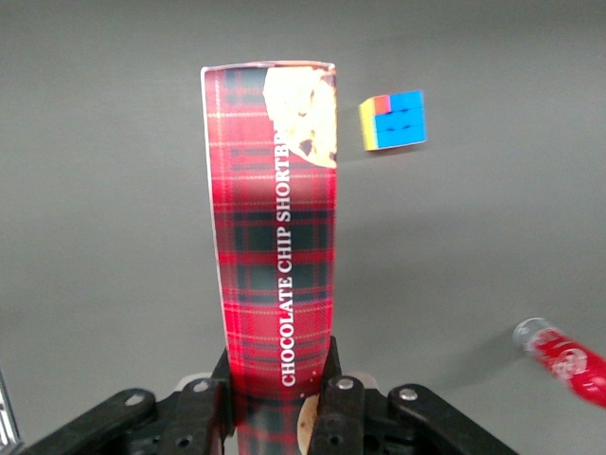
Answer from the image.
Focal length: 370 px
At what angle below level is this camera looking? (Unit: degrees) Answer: 80
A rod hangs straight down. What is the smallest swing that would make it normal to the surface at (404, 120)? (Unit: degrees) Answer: 7
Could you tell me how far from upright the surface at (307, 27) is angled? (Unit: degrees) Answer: 90
